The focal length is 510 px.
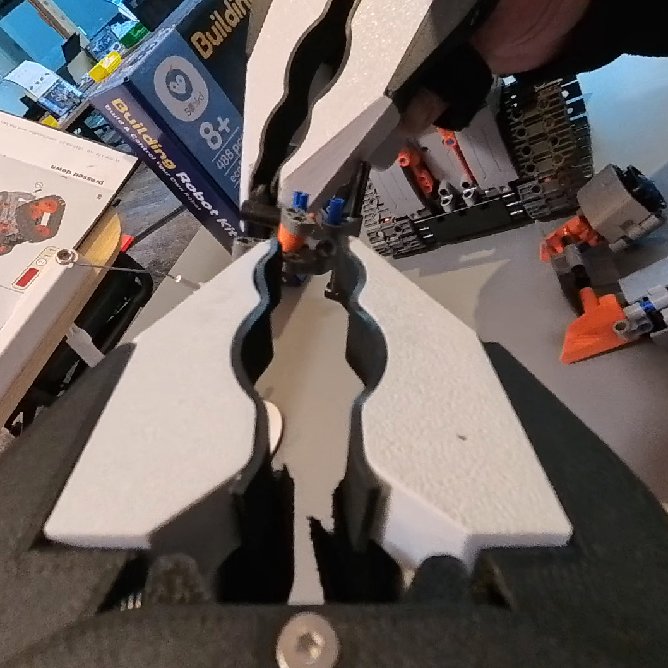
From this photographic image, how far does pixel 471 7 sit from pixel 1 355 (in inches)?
10.94

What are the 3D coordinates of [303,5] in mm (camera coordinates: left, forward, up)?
(11, 173, 119)

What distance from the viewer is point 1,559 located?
61mm

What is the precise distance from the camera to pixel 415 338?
0.097 metres

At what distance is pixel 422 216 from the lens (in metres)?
0.366

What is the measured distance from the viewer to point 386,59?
158 millimetres

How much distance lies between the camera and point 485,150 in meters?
0.306

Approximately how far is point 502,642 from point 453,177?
1.096ft

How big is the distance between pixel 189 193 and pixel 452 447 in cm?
38.3

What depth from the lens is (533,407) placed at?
0.273ft

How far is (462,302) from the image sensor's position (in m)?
0.352

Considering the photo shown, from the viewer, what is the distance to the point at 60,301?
0.308 metres

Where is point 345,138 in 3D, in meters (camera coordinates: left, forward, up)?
(-0.004, 0.164, 0.066)

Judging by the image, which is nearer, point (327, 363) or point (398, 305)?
point (398, 305)

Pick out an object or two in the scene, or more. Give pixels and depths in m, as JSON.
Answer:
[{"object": "small brick assembly", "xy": [307, 237], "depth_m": 0.146}]

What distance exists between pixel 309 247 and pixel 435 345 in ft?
0.216
